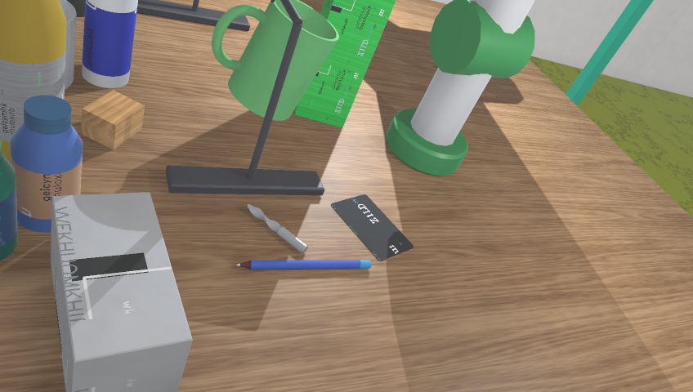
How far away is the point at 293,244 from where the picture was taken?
51.5cm

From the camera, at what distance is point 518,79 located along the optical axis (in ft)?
3.514

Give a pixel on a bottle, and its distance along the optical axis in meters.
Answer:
(45,160), 0.392 meters

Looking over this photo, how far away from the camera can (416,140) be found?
2.231 feet

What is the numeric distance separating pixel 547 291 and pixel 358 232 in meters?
0.224

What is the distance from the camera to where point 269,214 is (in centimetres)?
54.2

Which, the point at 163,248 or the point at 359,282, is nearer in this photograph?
the point at 163,248

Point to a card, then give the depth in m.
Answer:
(372, 227), 0.580 m

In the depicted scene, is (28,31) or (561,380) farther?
(561,380)

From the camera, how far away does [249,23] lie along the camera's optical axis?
2.769 feet

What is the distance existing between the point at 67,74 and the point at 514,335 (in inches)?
20.71

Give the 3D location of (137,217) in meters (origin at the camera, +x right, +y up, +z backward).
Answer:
(-0.147, -0.015, -0.386)

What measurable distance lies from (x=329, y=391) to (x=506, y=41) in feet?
1.358

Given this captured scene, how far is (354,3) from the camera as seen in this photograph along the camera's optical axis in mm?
602

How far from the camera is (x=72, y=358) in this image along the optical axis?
11.91 inches

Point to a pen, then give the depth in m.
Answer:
(306, 264), 0.498 m

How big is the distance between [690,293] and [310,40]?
0.585 metres

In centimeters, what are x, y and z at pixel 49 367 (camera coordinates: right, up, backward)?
(-19.6, -11.3, -36.0)

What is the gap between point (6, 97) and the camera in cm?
41.4

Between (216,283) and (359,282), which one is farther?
(359,282)
